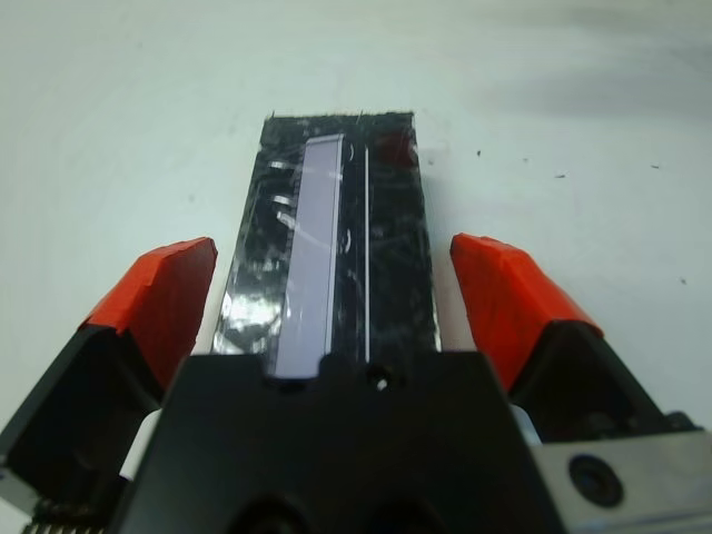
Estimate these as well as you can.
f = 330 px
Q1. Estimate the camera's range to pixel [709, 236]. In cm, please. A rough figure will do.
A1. 10 centimetres

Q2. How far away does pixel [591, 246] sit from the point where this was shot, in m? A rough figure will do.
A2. 0.10 metres

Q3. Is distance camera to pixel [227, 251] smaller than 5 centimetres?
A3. no

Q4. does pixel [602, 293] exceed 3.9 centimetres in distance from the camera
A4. yes

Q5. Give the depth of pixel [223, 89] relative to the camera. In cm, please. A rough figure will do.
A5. 16 centimetres

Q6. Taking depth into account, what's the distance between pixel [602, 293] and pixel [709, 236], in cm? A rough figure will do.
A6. 4 centimetres

